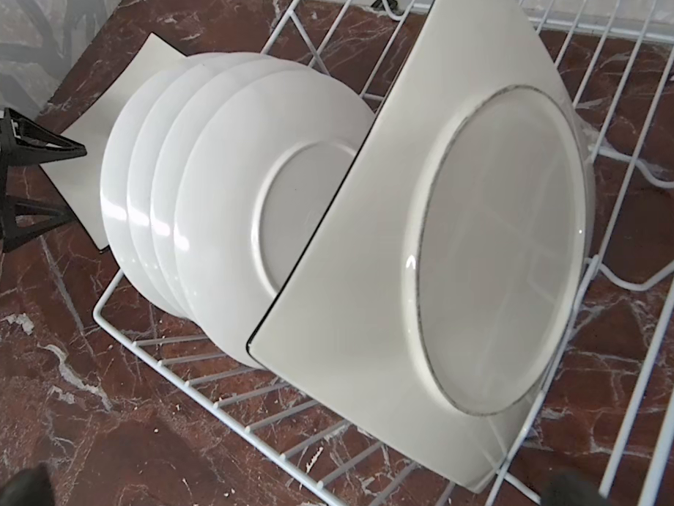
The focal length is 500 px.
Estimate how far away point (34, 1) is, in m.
0.731
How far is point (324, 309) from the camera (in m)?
0.197
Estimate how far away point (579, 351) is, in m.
0.341
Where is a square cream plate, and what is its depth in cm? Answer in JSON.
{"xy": [412, 325], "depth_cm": 21.3}
